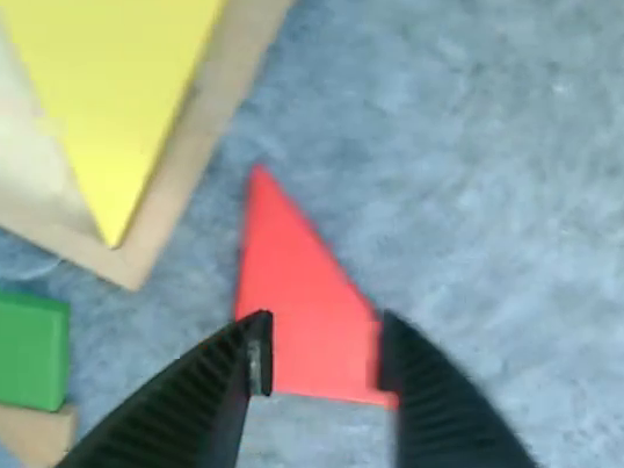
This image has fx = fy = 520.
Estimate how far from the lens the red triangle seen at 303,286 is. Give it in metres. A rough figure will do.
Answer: 0.15 metres
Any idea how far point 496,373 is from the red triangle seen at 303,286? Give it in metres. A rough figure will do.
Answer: 0.07 metres
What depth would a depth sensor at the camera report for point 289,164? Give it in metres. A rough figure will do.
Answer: 0.15 metres
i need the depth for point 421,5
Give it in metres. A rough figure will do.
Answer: 0.13 metres
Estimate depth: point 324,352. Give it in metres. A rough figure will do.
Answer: 0.16 metres
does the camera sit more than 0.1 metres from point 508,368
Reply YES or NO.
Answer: YES
